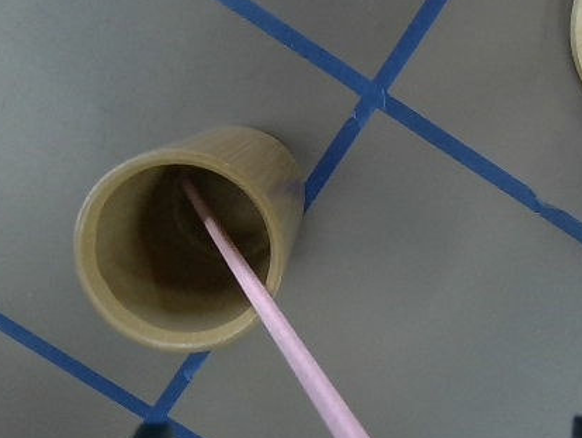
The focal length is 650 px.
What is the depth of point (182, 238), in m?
0.367
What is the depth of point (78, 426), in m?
0.408
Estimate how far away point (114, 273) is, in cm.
27.5
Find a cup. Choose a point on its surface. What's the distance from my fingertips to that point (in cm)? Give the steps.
Where the fingertips would meet: at (369, 437), depth ≈ 16.0 cm
Cup: at (153, 273), depth ≈ 30.8 cm
Ahead = object depth - fingertip depth = 30.8 - 16.0 = 14.8 cm
Right of the fingertips ≈ -9.2 cm
Down from the fingertips ≈ -2.2 cm
Straight-line distance = √(ahead² + right² + down²) = √(14.8² + (-9.2)² + (-2.2)²) = 17.6 cm
